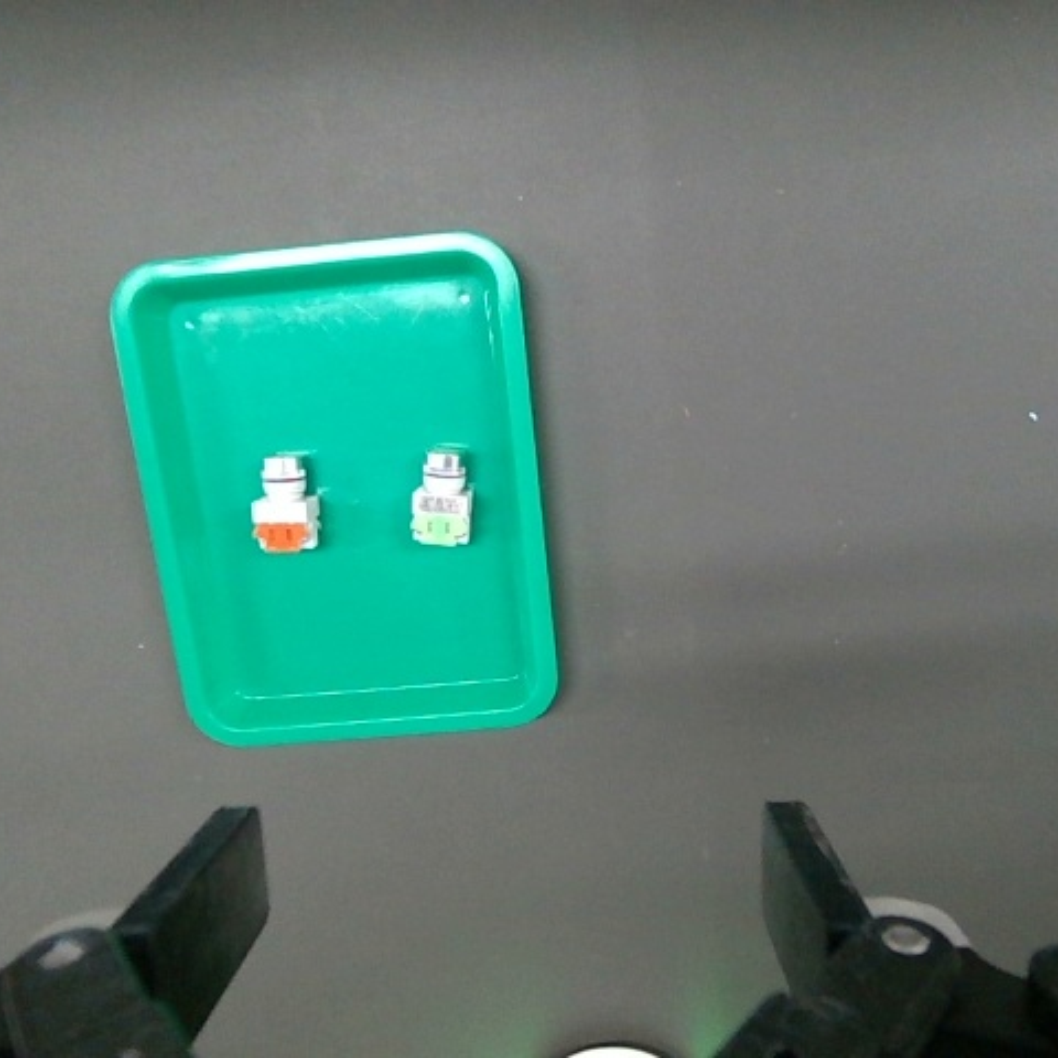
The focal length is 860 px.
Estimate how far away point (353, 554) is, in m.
0.603
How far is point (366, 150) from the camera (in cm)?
54.6
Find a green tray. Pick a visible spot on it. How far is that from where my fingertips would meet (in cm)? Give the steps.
Where the fingertips would meet: at (517, 861), depth ≈ 16.4 cm
Green tray: at (355, 358), depth ≈ 57.3 cm
Ahead = object depth − fingertip depth = 57.3 − 16.4 = 40.9 cm
Right of the fingertips ≈ -13.4 cm
Down from the fingertips ≈ -18.3 cm
Straight-line distance = √(ahead² + right² + down²) = √(40.9² + (-13.4)² + (-18.3)²) = 46.8 cm
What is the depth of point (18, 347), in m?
0.576
